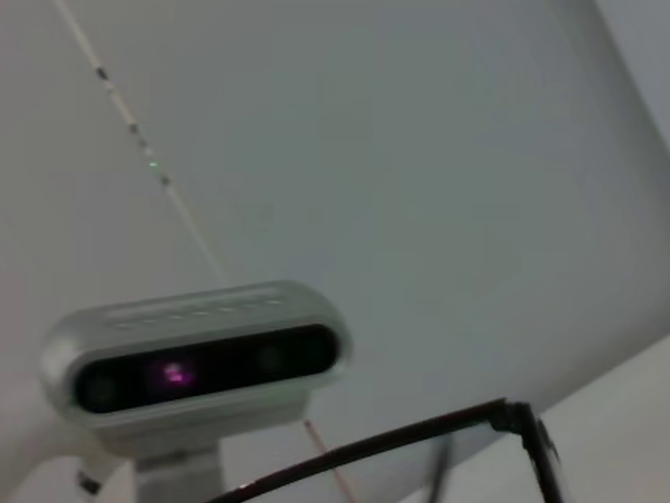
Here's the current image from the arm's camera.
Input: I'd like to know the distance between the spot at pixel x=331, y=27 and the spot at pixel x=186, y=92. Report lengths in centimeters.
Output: About 11.4 cm, straight-line.
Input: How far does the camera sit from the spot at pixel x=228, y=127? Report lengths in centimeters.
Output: Estimated at 66.1 cm.
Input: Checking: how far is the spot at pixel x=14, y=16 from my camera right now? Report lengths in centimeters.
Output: Approximately 62.6 cm.
